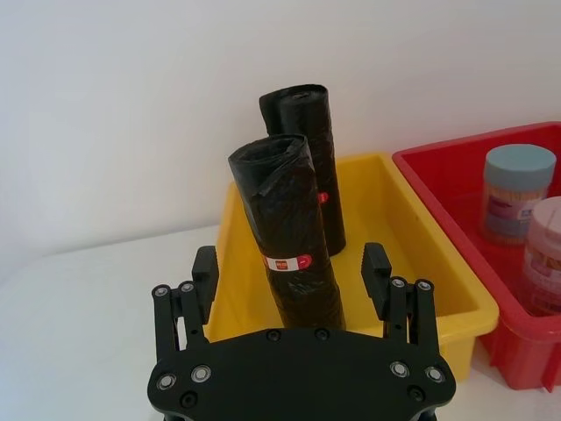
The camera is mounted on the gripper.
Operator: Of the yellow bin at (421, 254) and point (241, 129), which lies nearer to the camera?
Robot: The yellow bin at (421, 254)
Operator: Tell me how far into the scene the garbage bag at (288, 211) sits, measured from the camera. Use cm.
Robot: 19.8 cm
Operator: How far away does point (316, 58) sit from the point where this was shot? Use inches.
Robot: 13.9 in
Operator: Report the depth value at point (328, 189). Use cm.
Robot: 29.5 cm
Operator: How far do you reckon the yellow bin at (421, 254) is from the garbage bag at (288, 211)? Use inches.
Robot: 5.7 in
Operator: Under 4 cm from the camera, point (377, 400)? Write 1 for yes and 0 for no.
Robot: 0
